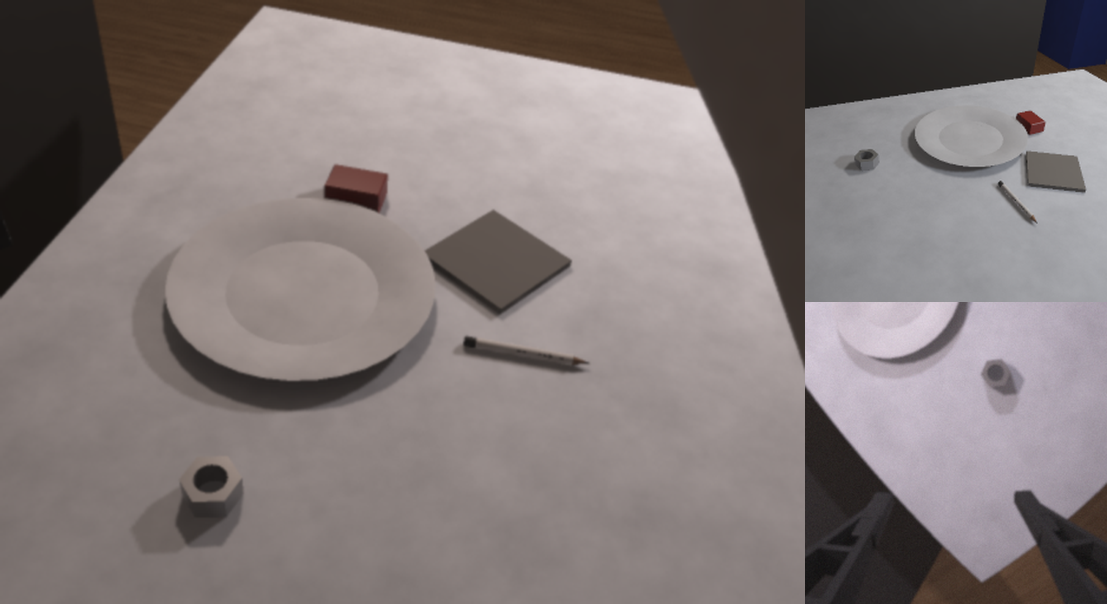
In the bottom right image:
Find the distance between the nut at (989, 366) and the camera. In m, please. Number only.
0.410
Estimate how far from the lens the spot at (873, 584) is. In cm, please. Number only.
65.4
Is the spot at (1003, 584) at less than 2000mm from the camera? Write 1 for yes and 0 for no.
1
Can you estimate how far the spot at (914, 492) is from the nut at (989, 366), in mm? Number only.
238
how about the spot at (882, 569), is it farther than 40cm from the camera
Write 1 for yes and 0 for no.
1
